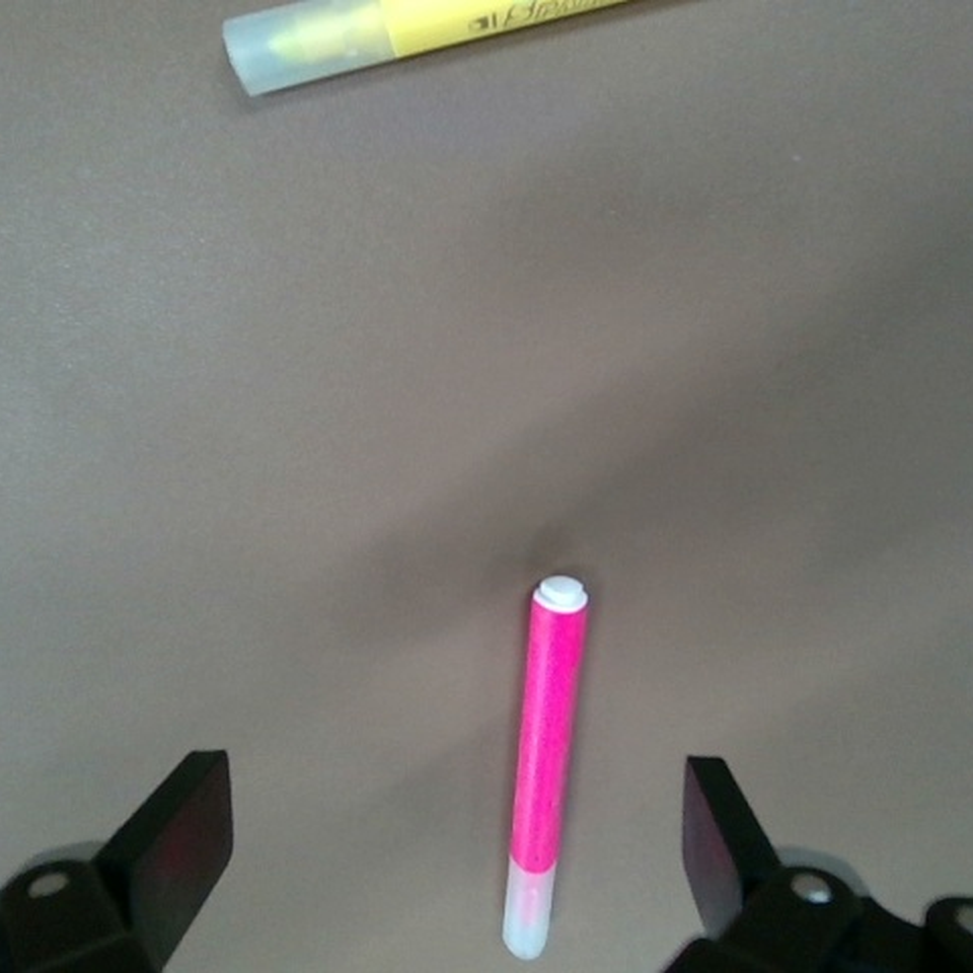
(1) Which way must the camera pan, left or right, for the yellow pen @ (303, 41) to leave the frame without ever passing the middle?
Solution: Right.
(2) Turned a quarter turn clockwise, would the yellow pen @ (303, 41) sit above the magenta pen @ (556, 633) in the picture?
Solution: Yes.
